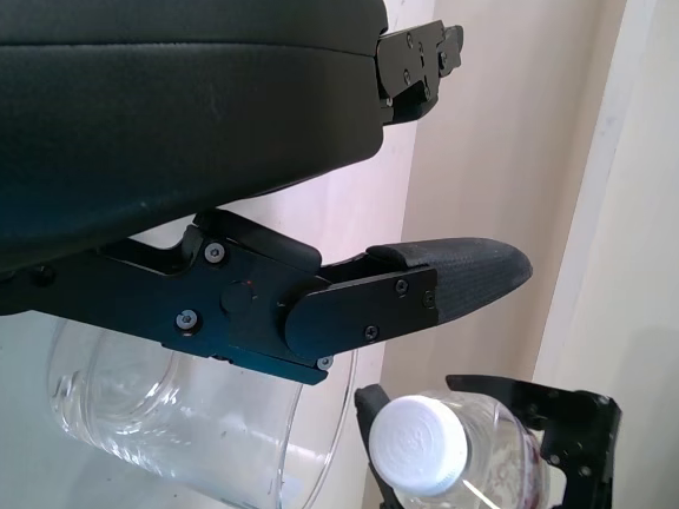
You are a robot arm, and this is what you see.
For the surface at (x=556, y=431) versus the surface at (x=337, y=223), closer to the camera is the surface at (x=556, y=431).
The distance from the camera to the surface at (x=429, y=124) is 56 centimeters.
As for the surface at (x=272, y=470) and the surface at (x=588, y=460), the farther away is the surface at (x=588, y=460).
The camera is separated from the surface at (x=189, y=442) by 15 centimeters.
